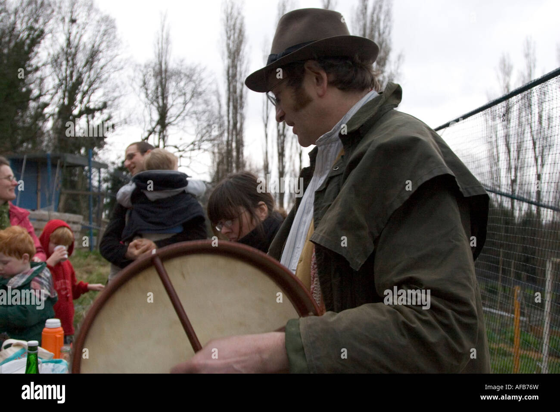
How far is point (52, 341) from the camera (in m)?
2.34
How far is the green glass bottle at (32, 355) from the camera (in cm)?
197.1
